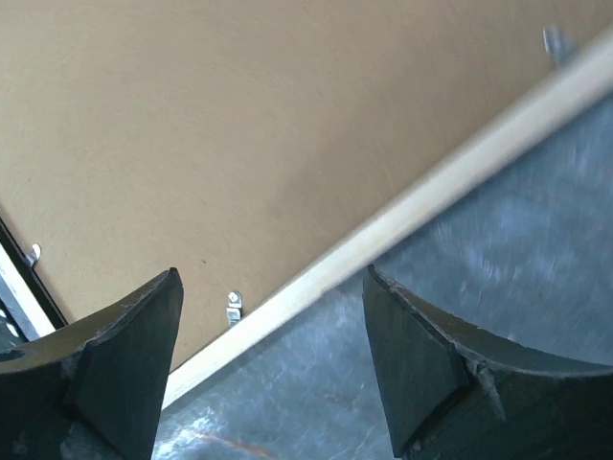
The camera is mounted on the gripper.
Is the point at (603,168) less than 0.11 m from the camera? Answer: Nope.
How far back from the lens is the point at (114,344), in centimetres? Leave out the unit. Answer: 8.4
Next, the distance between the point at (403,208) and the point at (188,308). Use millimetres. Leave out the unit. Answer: 138
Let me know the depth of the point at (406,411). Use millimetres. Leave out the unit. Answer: 104
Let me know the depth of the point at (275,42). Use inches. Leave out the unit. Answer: 8.5
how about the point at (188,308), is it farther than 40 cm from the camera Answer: Nope.
